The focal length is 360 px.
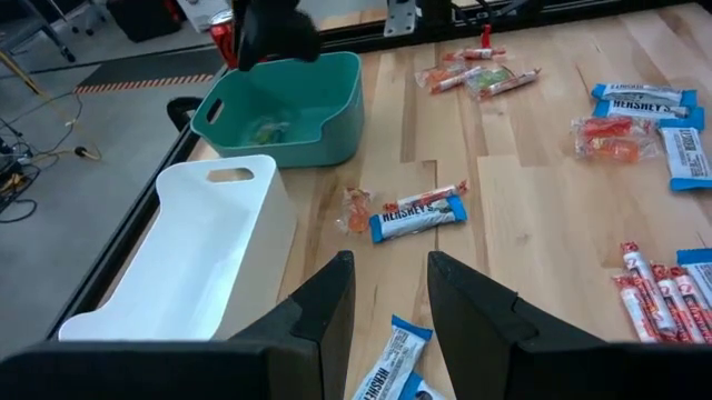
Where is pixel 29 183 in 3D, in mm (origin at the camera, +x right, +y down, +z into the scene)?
(-2119, -124, 2291)

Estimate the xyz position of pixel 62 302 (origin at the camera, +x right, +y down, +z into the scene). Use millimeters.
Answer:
(-1316, 443, 1582)

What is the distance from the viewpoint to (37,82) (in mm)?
3430

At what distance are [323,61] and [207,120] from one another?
0.554ft

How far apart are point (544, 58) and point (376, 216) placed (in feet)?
1.12

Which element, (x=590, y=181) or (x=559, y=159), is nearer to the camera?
(x=590, y=181)

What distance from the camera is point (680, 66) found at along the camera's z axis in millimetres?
424

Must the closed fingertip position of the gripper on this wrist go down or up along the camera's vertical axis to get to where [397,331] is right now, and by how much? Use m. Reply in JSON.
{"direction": "down", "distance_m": 0.082}

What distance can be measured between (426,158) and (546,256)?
0.554 feet

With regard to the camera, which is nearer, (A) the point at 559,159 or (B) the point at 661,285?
(B) the point at 661,285

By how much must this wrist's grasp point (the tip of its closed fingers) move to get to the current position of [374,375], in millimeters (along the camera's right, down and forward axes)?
(1, 109, 158)

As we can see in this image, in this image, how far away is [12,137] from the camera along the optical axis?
265.5 cm

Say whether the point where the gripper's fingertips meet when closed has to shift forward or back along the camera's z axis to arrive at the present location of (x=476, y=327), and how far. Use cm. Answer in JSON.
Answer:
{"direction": "back", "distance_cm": 3.8}

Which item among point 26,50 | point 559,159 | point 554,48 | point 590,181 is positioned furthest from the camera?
point 26,50

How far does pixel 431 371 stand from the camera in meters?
0.27

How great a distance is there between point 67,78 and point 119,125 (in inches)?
56.71

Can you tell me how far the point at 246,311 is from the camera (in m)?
0.28

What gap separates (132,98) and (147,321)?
3003 millimetres

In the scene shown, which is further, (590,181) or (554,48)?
(554,48)

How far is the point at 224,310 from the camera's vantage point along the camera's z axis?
0.823ft

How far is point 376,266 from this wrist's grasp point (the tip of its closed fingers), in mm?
235

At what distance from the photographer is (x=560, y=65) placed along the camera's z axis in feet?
1.56

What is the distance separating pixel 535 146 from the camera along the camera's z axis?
393mm

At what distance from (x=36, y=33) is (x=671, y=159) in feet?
17.08

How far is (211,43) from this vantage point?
3.10 m

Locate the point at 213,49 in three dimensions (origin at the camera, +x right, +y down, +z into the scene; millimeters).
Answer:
(-1223, -1289, 2997)

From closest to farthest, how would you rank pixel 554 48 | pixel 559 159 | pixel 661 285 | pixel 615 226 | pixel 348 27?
pixel 661 285, pixel 615 226, pixel 559 159, pixel 554 48, pixel 348 27
